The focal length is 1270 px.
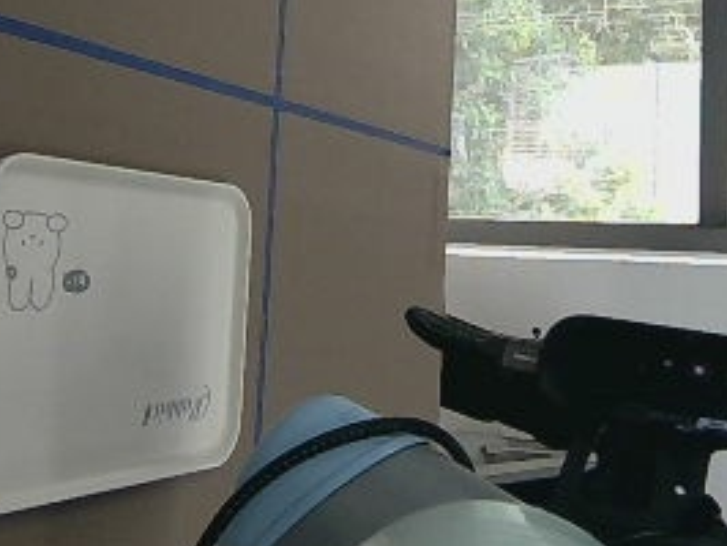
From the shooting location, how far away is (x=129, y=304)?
3.014ft

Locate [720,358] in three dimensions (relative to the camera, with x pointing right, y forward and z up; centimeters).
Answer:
(10.8, 38.5, -2.6)

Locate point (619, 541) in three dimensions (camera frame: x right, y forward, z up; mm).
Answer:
(75, 380, -79)

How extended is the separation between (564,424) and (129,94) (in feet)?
1.895

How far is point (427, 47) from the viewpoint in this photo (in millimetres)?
1375

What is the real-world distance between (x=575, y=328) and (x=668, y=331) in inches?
1.14

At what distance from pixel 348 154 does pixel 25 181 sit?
45.9 cm

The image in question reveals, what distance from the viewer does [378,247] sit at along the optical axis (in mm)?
1295

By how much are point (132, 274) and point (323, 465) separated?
50.8 centimetres

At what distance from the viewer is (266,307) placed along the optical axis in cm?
110.1

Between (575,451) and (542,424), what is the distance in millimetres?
22

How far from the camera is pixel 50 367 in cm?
84.7

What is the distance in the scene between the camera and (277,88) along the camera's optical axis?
3.584 ft

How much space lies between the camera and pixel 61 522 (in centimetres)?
87.3

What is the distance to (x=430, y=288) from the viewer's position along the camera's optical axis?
1.417 m

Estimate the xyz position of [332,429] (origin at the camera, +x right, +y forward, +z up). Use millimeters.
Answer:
(-11, 441, -53)

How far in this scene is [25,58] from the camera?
0.809 metres
